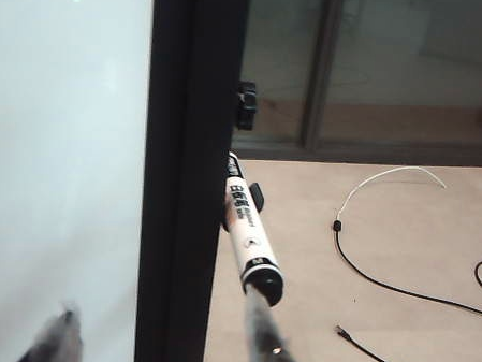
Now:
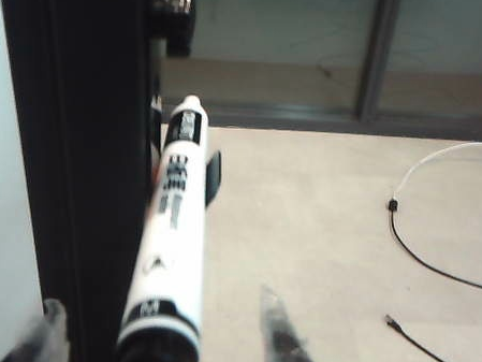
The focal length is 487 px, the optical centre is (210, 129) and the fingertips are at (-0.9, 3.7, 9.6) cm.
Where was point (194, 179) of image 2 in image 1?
[249, 199]
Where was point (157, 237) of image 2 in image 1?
[245, 230]
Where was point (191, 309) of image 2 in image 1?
[275, 262]
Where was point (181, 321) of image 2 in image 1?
[274, 266]
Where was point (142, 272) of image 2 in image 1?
[244, 247]
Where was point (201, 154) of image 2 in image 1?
[245, 183]
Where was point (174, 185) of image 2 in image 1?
[241, 203]
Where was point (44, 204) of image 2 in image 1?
[154, 219]
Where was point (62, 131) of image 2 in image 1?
[181, 173]
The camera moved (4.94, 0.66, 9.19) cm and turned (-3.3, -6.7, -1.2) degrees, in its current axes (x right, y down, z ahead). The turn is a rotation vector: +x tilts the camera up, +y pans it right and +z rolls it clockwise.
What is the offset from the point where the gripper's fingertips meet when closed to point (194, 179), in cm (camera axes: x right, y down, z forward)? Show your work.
Match in image 1: (249, 199)
Lens distortion: small
Without the rotation = (249, 199) rotated by (3.3, 6.7, 1.2) degrees = (305, 173)
Disparity in x = 305 - 194 = 111 px
Pixels from centre = 305 - 210 = 95 px
Depth = (focal length * move right - pixels from centre * move ahead) / disparity = (487 * 4.94 - 95 * 9.19) / 111 = (2405.78 - 873.05) / 111 = 1532.73 / 111 = 13.8 cm
Right of the camera = (x - centre x) * depth / focal length = (194 - 210) * 13.8 / 487 = -0.5 cm
Down from the camera = (y - centre y) * depth / focal length = (179 - 129) * 13.8 / 487 = 1.4 cm
Offset = (right, down, depth) - fingertips = (-0.5, 1.4, 13.8) - (-0.9, 3.7, 9.6) = (0.4, -2.3, 4.2) cm
Between the fingers? no
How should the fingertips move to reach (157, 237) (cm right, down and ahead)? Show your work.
Match in image 1: (245, 230)
Lens distortion: small
Without the rotation = (245, 230) rotated by (3.3, 6.7, 1.2) degrees = (300, 204)
Disparity in x = 300 - 157 = 143 px
Pixels from centre = 300 - 210 = 90 px
Depth = (focal length * move right - pixels from centre * move ahead) / disparity = (487 * 4.94 - 90 * 9.19) / 143 = (2405.78 - 827.1) / 143 = 1578.68 / 143 = 11.0 cm
Right of the camera = (x - centre x) * depth / focal length = (157 - 210) * 11.0 / 487 = -1.2 cm
Down from the camera = (y - centre y) * depth / focal length = (237 - 129) * 11.0 / 487 = 2.4 cm
Offset = (right, down, depth) - fingertips = (-1.2, 2.4, 11.0) - (-0.9, 3.7, 9.6) = (-0.3, -1.3, 1.4) cm
Between the fingers? no
